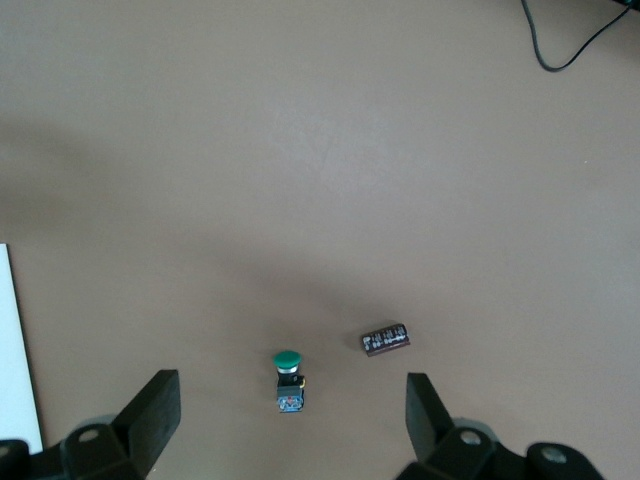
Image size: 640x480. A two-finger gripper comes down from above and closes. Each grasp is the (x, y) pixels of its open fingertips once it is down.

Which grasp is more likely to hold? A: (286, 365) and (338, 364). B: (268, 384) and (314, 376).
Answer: B

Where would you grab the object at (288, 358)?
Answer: [[271, 380], [311, 378]]

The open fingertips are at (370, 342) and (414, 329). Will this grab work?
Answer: No

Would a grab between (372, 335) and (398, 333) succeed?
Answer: No

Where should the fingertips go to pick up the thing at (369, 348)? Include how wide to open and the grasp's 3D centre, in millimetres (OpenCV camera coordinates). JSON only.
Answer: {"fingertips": [[379, 322], [389, 353]], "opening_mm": 48, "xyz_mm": [88, 136, 545]}

